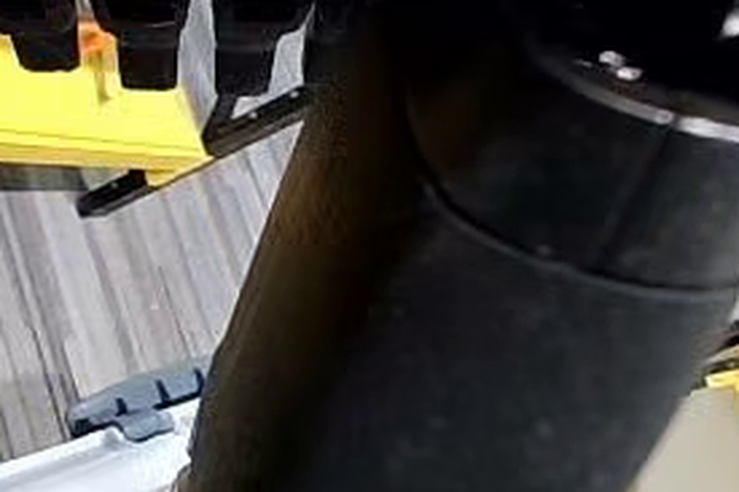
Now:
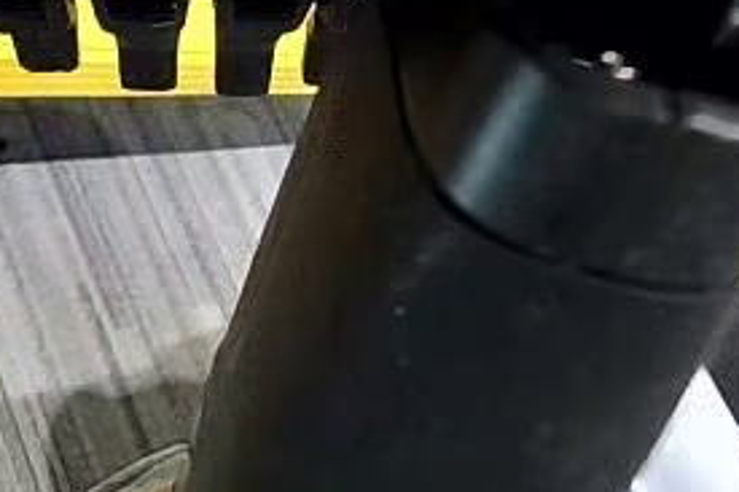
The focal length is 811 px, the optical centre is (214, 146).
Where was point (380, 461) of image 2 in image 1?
on the gripper
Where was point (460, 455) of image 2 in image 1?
on the gripper
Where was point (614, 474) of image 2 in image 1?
on the gripper
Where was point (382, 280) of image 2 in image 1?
on the gripper
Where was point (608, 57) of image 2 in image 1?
on the gripper
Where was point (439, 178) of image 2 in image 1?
on the gripper
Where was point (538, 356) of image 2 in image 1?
on the gripper
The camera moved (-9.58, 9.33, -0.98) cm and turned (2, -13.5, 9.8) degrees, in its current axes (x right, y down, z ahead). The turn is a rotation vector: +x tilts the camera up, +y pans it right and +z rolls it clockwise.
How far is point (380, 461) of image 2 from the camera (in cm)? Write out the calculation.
In image 1: it moves with the camera, so can't triangulate
Estimated depth ≈ 8.3 cm
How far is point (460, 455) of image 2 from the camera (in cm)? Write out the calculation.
In image 1: it moves with the camera, so can't triangulate
Estimated depth ≈ 8.0 cm
